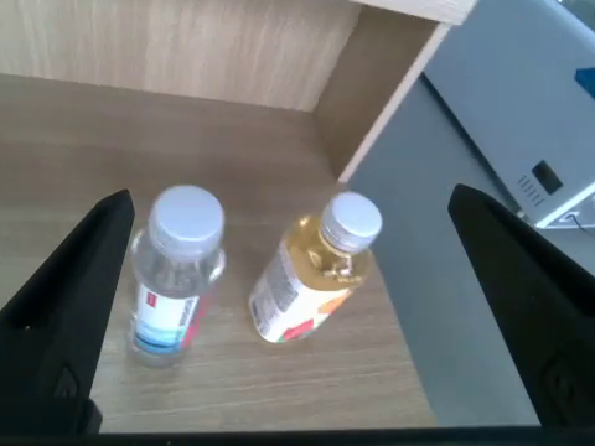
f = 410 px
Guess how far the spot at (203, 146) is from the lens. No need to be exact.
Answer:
51 centimeters or so.
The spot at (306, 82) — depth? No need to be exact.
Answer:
It's about 59 centimeters away.
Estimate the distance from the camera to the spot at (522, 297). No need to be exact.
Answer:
It's about 9 centimeters away.
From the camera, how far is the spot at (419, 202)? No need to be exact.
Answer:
The depth is 187 centimeters.
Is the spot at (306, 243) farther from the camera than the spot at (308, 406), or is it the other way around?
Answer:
The spot at (308, 406), by depth.
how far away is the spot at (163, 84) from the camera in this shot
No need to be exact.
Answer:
Roughly 53 centimeters from the viewpoint.
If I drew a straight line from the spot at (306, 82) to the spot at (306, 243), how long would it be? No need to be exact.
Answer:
About 36 centimeters, straight-line.
